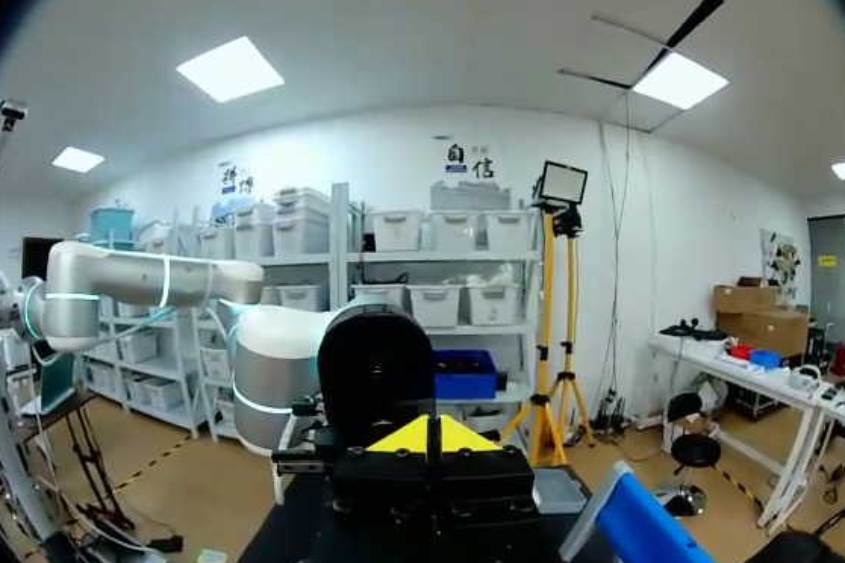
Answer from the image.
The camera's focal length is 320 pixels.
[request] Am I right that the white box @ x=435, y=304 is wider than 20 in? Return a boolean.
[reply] false
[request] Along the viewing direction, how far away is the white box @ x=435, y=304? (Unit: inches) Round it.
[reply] I'd say 68 in.
